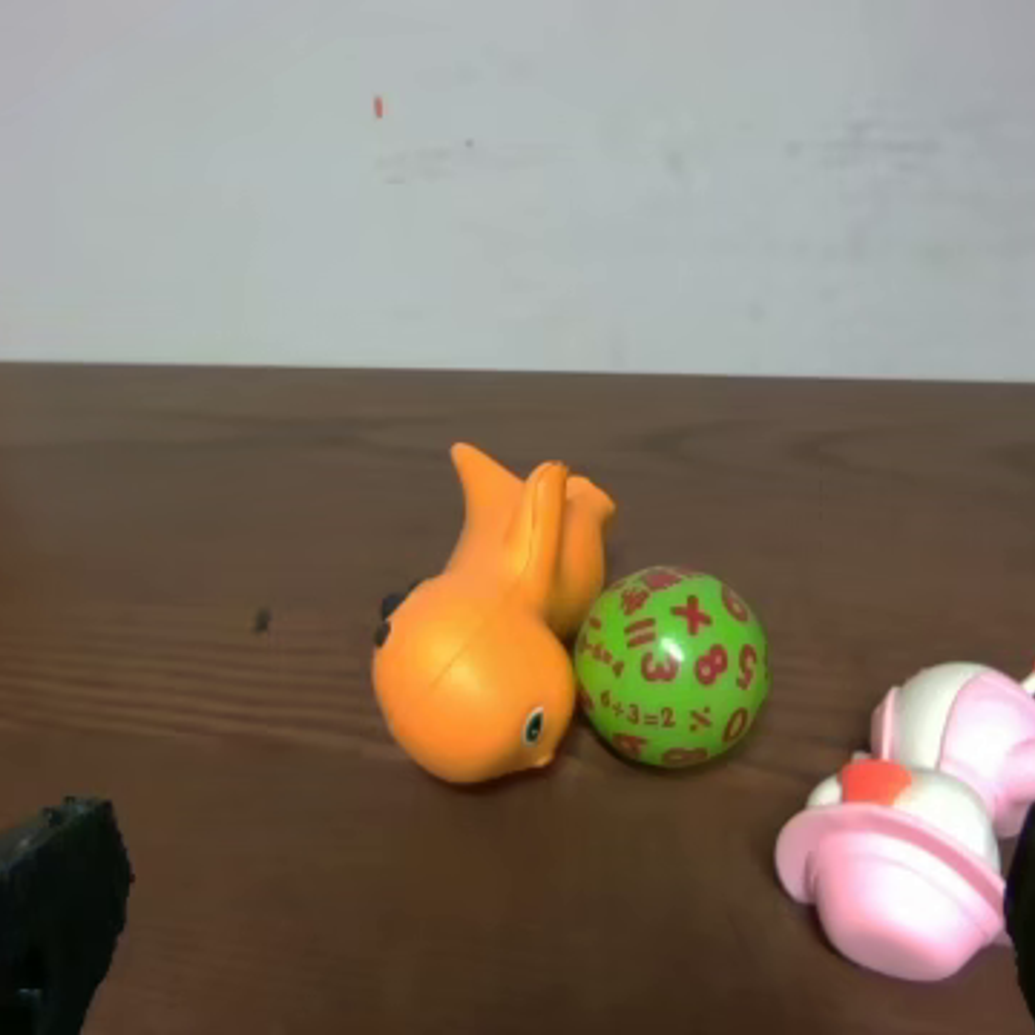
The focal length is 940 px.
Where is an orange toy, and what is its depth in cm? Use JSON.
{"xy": [470, 665], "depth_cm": 29.5}
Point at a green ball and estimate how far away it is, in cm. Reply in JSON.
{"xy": [674, 636], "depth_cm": 29.6}
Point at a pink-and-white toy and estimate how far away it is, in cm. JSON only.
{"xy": [884, 852], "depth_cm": 24.4}
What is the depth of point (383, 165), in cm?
58.8
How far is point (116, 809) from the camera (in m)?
0.320
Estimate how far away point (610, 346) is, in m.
0.627
